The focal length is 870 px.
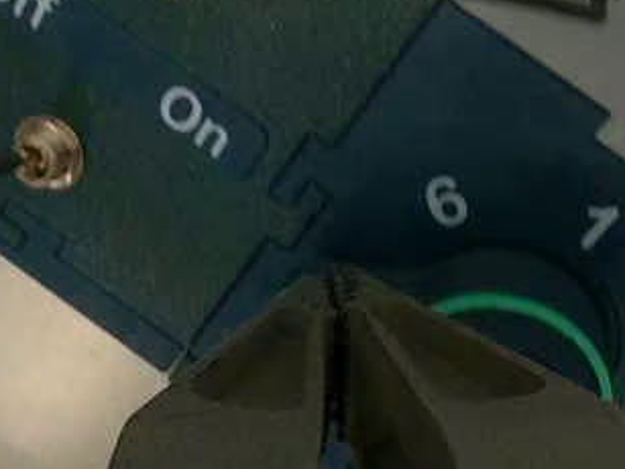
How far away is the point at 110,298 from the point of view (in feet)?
0.667

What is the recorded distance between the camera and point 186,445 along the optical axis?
3.20 inches

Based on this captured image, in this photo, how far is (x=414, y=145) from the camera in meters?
0.170

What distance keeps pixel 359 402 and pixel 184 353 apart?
87 millimetres

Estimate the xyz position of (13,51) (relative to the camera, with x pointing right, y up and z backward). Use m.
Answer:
(-0.065, 0.039, -0.182)

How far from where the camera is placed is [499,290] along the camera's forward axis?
159mm

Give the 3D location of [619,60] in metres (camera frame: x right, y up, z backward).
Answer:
(0.055, 0.031, -0.154)

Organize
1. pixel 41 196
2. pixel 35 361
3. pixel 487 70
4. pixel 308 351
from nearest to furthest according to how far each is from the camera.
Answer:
pixel 308 351, pixel 487 70, pixel 41 196, pixel 35 361

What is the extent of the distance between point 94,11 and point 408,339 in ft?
0.340

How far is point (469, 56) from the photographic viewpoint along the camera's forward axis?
0.524 feet

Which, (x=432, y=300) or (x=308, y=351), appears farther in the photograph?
(x=432, y=300)

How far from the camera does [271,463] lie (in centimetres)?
7.9

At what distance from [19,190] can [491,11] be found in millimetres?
112

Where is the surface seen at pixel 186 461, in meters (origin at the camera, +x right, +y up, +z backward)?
(-0.011, -0.020, -0.078)

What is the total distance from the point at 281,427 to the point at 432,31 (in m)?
0.096

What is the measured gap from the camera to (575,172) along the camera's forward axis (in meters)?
0.164

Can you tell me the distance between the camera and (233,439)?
0.083 metres

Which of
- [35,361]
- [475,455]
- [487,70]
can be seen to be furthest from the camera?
[35,361]

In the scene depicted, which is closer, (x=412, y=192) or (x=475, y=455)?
(x=475, y=455)

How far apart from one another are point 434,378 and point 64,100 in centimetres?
11.8

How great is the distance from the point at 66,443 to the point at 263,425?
0.285 metres

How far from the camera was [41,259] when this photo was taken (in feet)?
0.669

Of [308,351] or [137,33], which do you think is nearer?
[308,351]
